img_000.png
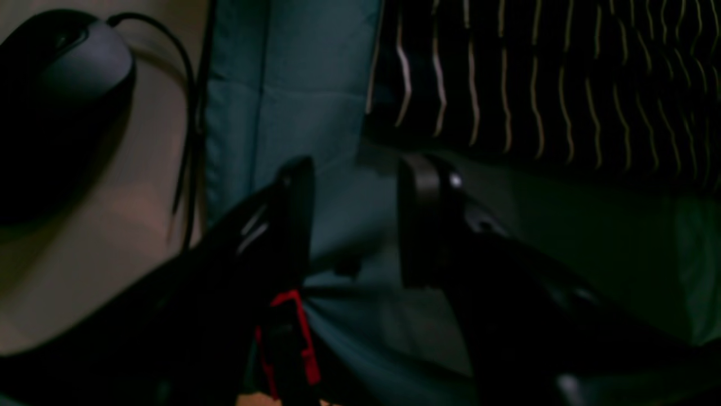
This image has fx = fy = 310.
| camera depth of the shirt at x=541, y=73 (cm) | 22.9 |
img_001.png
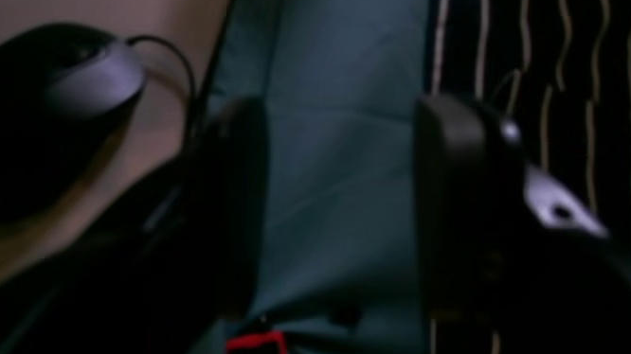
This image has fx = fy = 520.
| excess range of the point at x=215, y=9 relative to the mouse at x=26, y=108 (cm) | 6.0 |
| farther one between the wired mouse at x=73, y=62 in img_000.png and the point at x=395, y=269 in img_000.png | point at x=395, y=269 in img_000.png |
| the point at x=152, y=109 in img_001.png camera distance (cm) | 26.7 |
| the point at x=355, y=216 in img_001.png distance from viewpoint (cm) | 26.2 |
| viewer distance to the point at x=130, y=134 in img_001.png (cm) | 26.1 |
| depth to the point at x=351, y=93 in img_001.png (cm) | 28.2 |
